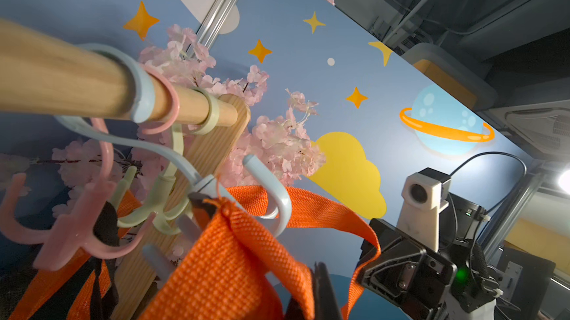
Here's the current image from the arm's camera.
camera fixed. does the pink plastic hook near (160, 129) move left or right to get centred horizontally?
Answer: right
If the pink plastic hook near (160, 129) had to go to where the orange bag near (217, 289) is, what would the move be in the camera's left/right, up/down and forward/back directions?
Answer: 66 millimeters to the right, 55 millimeters down, 68 millimeters back
